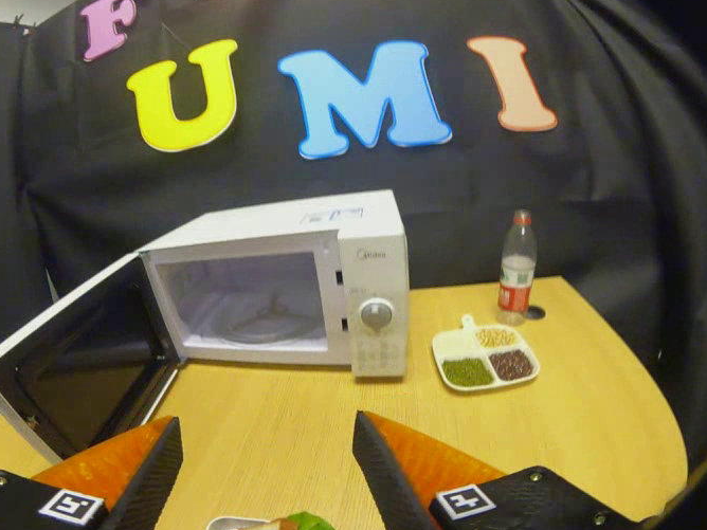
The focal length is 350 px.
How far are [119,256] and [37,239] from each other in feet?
1.129

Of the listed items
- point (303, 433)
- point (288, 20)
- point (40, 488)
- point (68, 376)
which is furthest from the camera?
point (288, 20)

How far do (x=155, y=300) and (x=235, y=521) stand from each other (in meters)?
0.385

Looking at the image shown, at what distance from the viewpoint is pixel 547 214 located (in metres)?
0.745

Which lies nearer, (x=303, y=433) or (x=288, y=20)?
(x=303, y=433)

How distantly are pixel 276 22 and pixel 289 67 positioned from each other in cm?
16.5

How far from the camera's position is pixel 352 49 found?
0.666 m

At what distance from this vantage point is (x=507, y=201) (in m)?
0.747

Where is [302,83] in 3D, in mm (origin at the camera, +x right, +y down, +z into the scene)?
(-91, -483, 690)

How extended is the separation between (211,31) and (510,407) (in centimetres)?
108.8

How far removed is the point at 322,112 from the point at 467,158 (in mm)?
348

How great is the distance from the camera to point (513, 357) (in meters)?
0.480

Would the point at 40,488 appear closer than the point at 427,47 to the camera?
Yes

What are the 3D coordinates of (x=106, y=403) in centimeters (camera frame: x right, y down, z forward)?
(-29.5, 19.9, 30.7)

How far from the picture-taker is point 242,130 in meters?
0.717

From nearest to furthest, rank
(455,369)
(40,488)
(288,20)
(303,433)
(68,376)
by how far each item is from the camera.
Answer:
(40,488) < (68,376) < (303,433) < (455,369) < (288,20)

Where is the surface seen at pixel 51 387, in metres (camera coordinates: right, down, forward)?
(-0.294, 0.143, 0.220)

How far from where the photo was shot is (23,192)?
70.5 centimetres

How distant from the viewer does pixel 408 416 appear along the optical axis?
0.402 metres

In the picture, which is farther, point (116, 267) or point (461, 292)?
point (461, 292)

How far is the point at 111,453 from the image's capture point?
0.262 feet

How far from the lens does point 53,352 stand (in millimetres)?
236

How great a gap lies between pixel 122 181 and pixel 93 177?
11.1 cm
